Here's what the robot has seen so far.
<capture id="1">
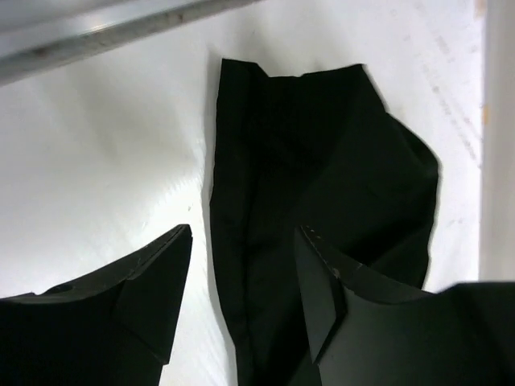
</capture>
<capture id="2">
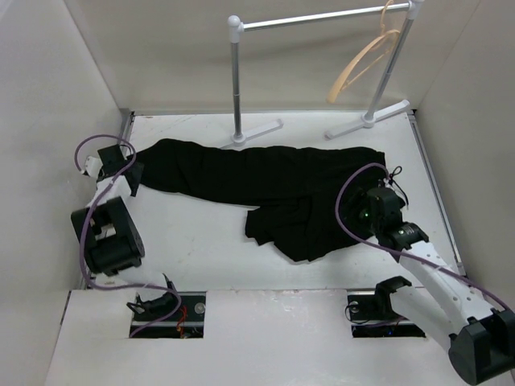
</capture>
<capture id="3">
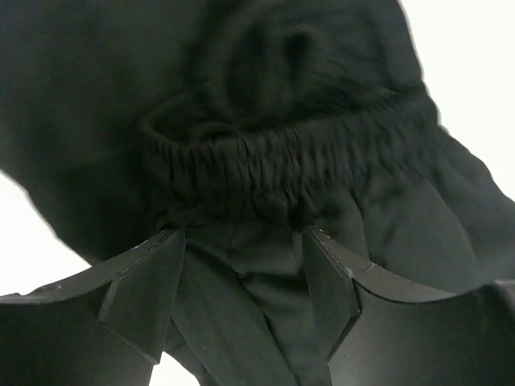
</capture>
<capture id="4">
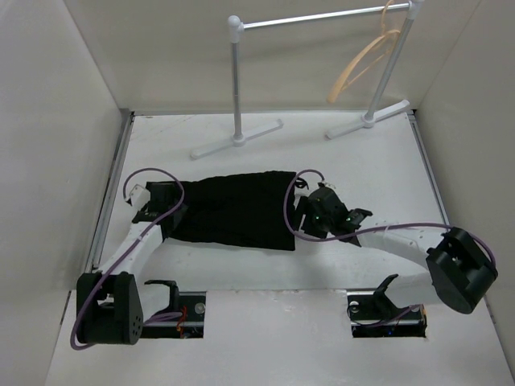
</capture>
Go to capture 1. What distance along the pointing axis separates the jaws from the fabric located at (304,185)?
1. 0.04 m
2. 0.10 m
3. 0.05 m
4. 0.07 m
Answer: 4.
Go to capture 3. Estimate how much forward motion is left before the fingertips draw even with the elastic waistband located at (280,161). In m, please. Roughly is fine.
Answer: 0.02 m.
